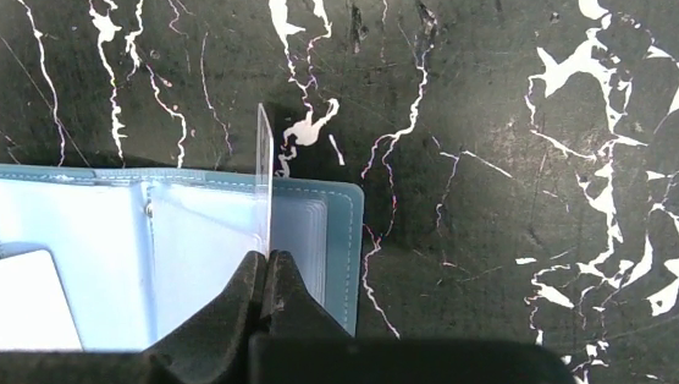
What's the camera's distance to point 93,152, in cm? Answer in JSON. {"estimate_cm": 20.0}
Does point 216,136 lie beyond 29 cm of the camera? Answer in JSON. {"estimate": false}
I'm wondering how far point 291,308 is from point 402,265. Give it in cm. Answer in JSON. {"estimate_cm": 10.2}
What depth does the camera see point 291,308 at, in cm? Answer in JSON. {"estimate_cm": 9.6}
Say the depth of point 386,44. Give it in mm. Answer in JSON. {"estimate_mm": 168}
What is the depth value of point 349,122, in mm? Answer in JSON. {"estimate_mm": 179}
